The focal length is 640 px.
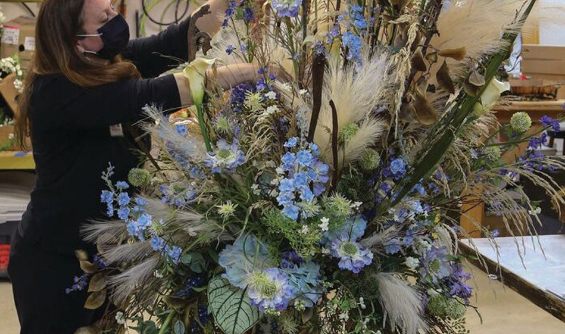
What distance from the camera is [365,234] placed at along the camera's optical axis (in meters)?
0.89

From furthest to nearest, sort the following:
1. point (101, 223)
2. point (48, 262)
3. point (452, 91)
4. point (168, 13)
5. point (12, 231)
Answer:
1. point (168, 13)
2. point (12, 231)
3. point (48, 262)
4. point (101, 223)
5. point (452, 91)

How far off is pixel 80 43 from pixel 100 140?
25 cm

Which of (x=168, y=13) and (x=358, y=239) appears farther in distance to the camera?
(x=168, y=13)

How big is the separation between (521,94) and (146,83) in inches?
109

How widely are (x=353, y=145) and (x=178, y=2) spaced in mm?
5288

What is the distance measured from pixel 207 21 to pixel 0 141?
83.3 inches

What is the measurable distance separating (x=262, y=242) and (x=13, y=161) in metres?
2.99

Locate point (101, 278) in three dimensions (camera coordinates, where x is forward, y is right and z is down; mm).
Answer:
(992, -281, 173)

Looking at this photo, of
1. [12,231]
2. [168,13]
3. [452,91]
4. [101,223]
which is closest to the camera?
[452,91]

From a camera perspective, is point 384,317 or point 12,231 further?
point 12,231

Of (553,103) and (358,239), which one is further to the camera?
(553,103)

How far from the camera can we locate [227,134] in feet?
2.97

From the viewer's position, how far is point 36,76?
1591mm

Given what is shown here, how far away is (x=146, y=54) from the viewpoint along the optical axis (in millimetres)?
1957

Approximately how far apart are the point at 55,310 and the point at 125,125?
1.75 feet

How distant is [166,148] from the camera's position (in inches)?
37.7

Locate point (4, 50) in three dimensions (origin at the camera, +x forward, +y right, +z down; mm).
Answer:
(3525, -1543, -648)

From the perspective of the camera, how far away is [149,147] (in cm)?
139

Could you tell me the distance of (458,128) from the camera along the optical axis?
850 mm

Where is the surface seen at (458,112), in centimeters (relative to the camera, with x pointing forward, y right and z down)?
(86, 23, -7)

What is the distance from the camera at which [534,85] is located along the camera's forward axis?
379cm

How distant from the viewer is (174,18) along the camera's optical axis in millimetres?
5840
